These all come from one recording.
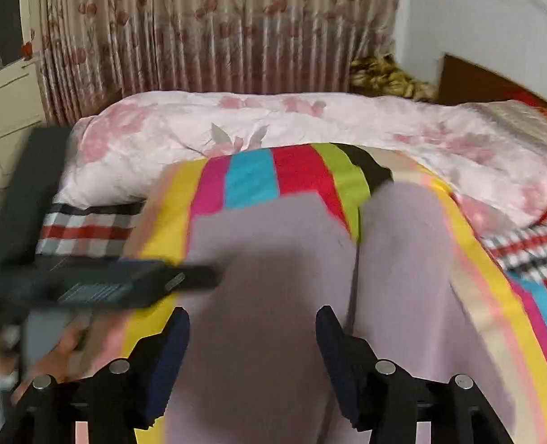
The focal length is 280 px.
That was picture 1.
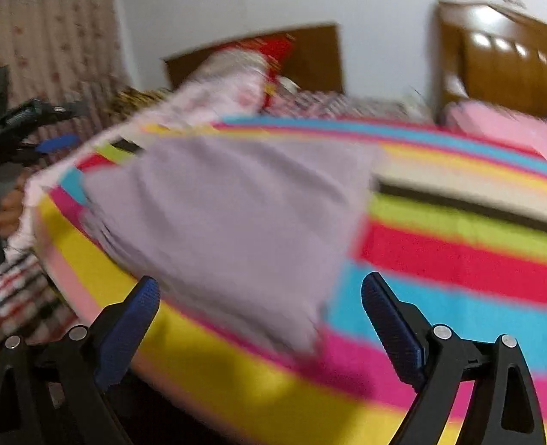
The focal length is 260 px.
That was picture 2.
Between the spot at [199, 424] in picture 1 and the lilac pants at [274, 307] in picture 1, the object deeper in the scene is the lilac pants at [274, 307] in picture 1.
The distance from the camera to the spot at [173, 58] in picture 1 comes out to 1.410 m.
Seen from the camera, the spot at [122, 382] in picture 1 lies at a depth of 0.057 m.
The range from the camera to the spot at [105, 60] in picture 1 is 1.256 m.
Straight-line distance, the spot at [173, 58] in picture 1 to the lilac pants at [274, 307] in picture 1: 1.721 m.
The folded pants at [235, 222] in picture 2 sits 0.215 m from the camera.
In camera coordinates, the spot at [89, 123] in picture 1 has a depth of 0.673 m.
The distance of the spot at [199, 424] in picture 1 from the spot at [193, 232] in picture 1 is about 0.194 m.
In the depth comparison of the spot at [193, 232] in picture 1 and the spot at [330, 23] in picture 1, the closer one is the spot at [193, 232] in picture 1.
